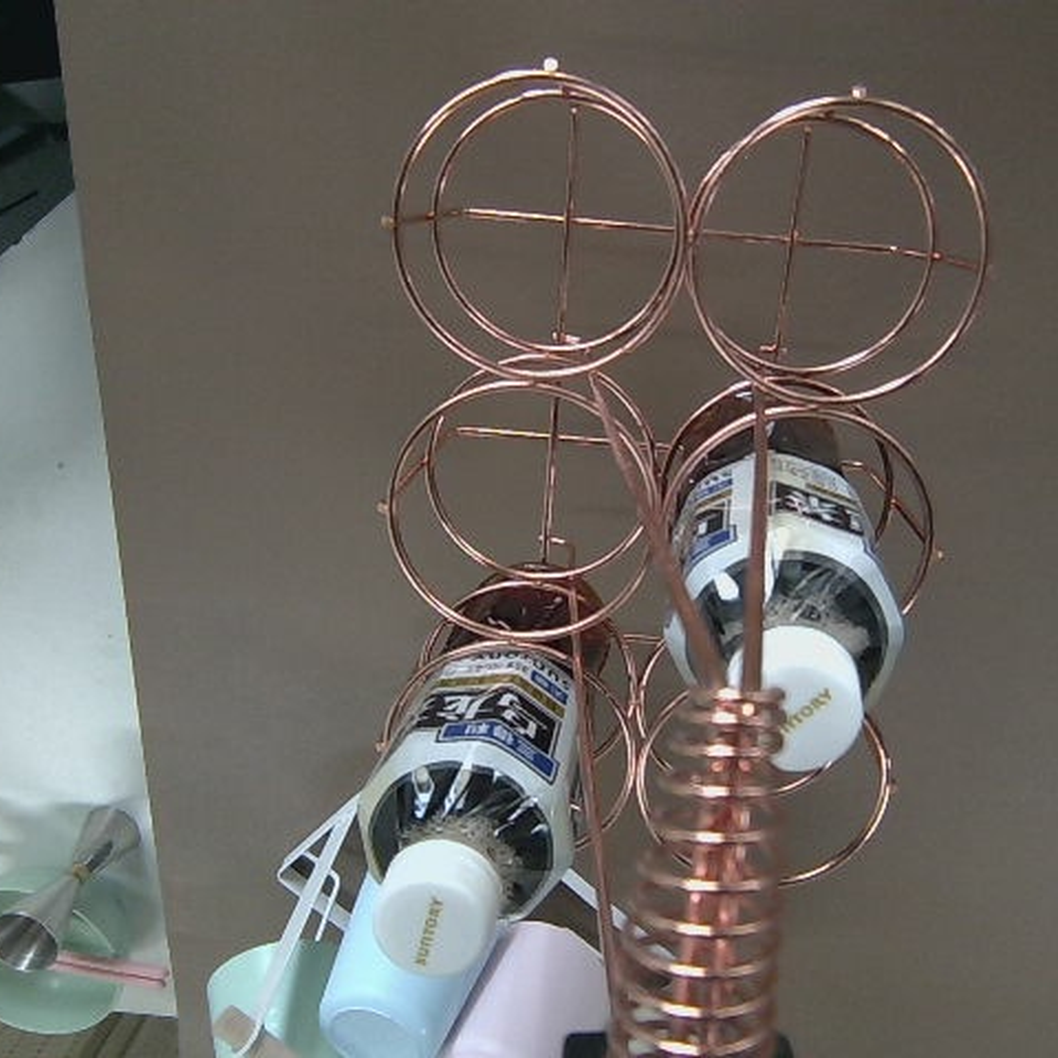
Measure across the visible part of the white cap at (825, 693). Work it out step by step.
Physical size ≈ 1.9 cm
Edges: (785, 699), (860, 689)
Apparent size = √((860 − 785)² + (699 − 689)²) = 76 px
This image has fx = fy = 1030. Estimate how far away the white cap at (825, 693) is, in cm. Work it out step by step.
Depth = focal length × physical size / apparent size = 1030 × 1.9 / 76 = 25.8 cm
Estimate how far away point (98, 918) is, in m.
0.772
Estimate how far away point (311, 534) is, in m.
0.557
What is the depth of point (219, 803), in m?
0.626
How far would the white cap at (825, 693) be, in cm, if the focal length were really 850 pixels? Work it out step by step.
Depth = focal length × physical size / apparent size = 850 × 1.9 / 76 = 21.2 cm
